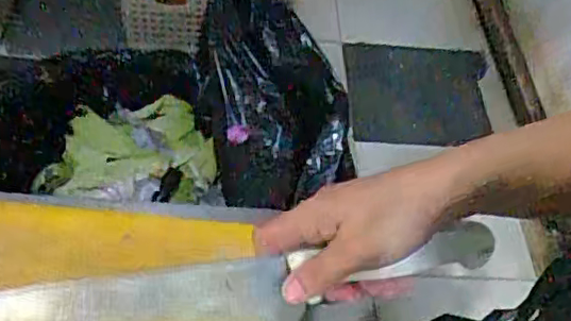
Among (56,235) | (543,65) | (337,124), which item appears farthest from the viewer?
(543,65)

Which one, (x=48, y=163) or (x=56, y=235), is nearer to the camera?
(x=56, y=235)

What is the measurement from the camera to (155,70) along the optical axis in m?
1.062

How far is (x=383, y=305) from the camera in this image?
410 millimetres

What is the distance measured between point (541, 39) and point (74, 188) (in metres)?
1.116

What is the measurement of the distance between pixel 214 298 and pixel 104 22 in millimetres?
789

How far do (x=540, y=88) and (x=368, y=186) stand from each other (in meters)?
1.370

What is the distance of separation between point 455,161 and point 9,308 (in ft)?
0.932

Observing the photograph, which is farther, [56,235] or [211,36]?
[211,36]

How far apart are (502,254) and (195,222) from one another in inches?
8.68

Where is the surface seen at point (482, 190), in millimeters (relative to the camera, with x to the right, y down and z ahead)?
(114, 18, 368)

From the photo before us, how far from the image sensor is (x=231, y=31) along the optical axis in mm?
1105

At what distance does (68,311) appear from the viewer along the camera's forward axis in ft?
1.229

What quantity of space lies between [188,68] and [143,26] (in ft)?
0.379

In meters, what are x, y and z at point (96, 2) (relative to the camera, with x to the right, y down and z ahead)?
(-0.318, -0.266, 1.037)

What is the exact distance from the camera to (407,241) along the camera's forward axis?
1.210 feet

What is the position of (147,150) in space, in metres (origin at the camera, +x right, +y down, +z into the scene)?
(-0.237, -0.018, 1.055)

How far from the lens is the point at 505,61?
1.748 m

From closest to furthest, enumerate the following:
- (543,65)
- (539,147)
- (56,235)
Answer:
(539,147), (56,235), (543,65)

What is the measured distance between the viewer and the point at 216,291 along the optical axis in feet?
1.284

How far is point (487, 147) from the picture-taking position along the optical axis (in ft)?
1.249

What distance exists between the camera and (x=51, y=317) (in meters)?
0.373
